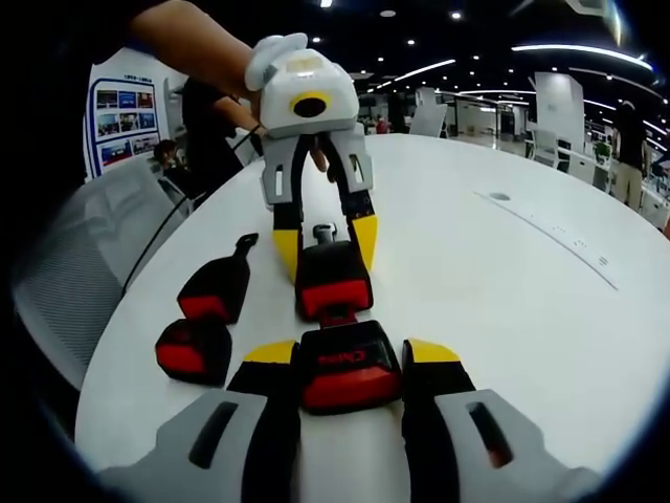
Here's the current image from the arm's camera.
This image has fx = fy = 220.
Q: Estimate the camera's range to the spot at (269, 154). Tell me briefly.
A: The z-distance from the camera to the spot at (269, 154) is 16.2 cm.
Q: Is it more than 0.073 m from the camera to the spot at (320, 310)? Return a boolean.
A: true
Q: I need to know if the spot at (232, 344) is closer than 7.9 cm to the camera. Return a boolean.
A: false
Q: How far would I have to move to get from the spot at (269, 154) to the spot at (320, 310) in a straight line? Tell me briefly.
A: The distance separating the spot at (269, 154) and the spot at (320, 310) is roughly 12.6 cm.
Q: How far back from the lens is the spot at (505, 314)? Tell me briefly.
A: The spot at (505, 314) sits 12.1 cm from the camera.
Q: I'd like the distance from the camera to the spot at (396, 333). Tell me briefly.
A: From the viewpoint of this photo, the spot at (396, 333) is 13.0 cm away.
